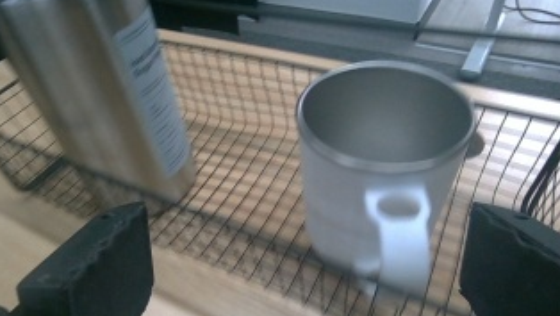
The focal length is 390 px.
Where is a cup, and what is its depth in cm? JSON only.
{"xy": [384, 115], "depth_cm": 23.2}
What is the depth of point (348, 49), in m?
1.623
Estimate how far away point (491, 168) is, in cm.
29.7
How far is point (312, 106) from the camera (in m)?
0.214
